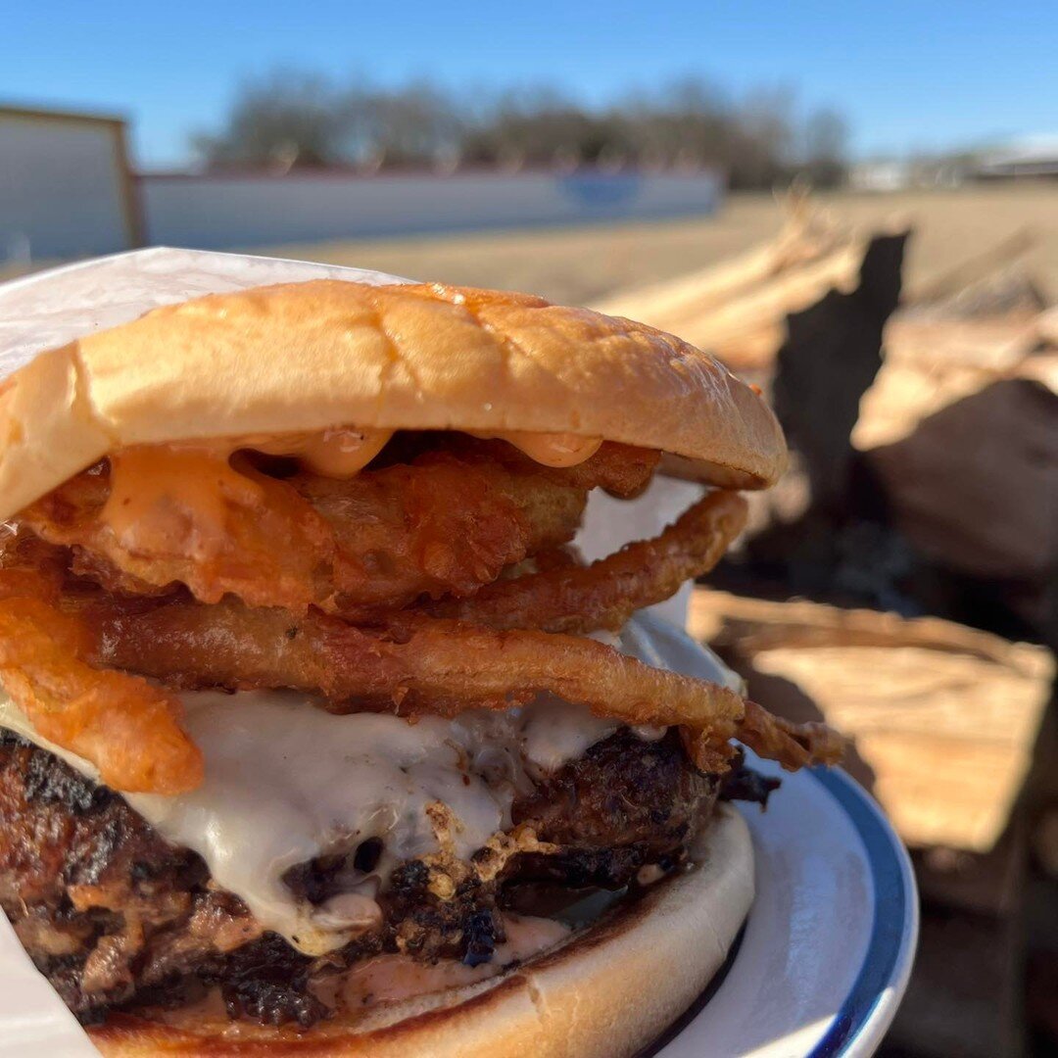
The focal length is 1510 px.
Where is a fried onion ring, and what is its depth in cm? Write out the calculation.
Position in the image: (415, 669)
Endpoints: (88, 621), (765, 722)
Span in pixels = sqrt((765 - 88)^2 + (722 - 621)^2) = 684 px
Actual span: about 8.8 cm
Depth = focal length * actual span / span in pixels = 1510 * 8.8 / 684 = 19.4 cm
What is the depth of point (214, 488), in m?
0.18
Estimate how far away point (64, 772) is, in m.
0.19
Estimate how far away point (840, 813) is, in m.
0.23
